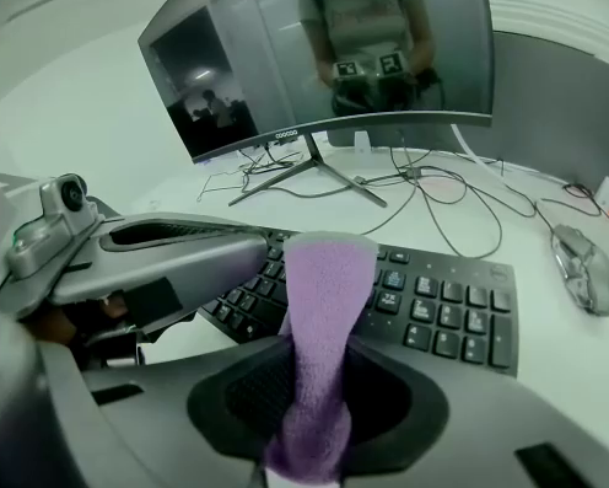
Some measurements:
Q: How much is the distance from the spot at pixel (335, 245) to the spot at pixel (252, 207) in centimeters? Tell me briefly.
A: It comes to 30.1 cm.
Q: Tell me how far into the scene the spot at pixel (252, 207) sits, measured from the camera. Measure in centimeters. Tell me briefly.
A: I'd say 36.6 cm.
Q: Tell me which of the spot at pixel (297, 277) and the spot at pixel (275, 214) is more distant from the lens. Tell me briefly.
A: Looks like the spot at pixel (275, 214).
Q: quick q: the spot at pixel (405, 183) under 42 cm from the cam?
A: yep
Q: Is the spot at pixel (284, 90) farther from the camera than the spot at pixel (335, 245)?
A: yep
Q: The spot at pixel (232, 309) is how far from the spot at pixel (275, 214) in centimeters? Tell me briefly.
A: roughly 19.0 cm
